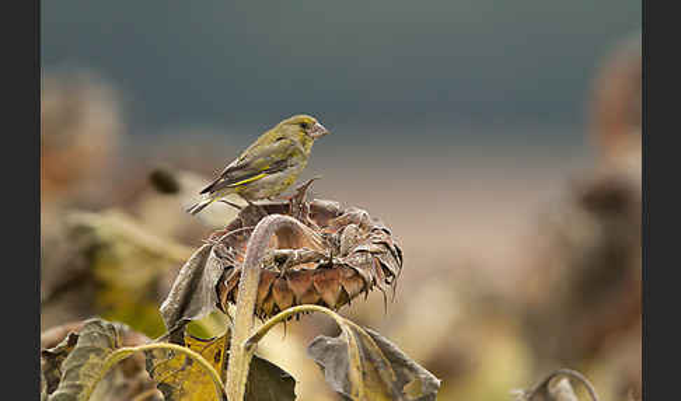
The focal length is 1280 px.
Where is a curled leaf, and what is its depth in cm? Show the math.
Position in the image: (192, 292)
Edge pixels: (171, 341), (212, 247)
Size in pixels = sqrt((212 - 171)^2 + (341 - 247)^2) = 103 px
Real size ≈ 9.4 cm
Depth = focal length * real size / size in pixels = 1280 * 9.4 / 103 = 116.8 cm
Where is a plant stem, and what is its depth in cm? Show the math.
Position in the image: (286, 316)
Edge pixels: (244, 344), (334, 311)
Size in pixels = sqrt((334 - 244)^2 + (344 - 311)^2) = 96 px
Real size ≈ 8.3 cm
Depth = focal length * real size / size in pixels = 1280 * 8.3 / 96 = 110.7 cm
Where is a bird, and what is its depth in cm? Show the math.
Position in the image: (266, 163)
Edge pixels: (191, 213), (322, 125)
Size in pixels = sqrt((322 - 191)^2 + (213 - 125)^2) = 158 px
Real size ≈ 16.7 cm
Depth = focal length * real size / size in pixels = 1280 * 16.7 / 158 = 135.3 cm
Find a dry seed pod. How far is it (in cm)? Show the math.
Position in the image: (310, 255)
Edge pixels: (212, 257), (401, 253)
Size in pixels = sqrt((401 - 212)^2 + (257 - 253)^2) = 189 px
Real size ≈ 17.8 cm
Depth = focal length * real size / size in pixels = 1280 * 17.8 / 189 = 120.6 cm
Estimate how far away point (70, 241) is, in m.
1.764
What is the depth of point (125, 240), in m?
1.757
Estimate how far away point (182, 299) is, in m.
1.174
